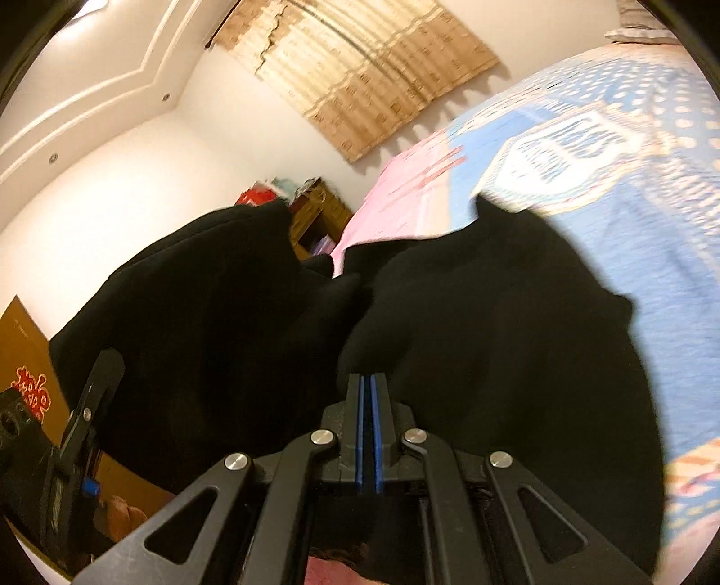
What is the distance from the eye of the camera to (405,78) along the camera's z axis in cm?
133.6

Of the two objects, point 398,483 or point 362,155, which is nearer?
point 398,483

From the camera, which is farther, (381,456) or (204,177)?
(204,177)

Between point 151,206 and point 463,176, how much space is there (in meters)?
2.170

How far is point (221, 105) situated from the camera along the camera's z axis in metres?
1.762

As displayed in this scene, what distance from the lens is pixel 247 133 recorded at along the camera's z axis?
1959mm

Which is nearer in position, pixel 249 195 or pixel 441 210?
pixel 441 210

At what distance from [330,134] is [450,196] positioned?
186.0 centimetres

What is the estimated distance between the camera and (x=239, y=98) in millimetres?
1700

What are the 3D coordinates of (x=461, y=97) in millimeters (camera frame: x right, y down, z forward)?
(650, -1410, 1366)

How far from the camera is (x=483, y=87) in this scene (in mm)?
1244

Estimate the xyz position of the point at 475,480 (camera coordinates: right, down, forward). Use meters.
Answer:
(0.031, 0.047, 0.061)

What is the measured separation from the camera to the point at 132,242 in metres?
1.385

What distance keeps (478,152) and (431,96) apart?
144.0 centimetres

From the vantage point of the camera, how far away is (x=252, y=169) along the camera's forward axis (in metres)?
2.243

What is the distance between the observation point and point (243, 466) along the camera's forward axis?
62 millimetres

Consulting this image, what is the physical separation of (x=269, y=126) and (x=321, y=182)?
0.707 metres

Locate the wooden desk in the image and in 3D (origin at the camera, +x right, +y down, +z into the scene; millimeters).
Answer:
[316, 215], at (-359, -707, 2003)
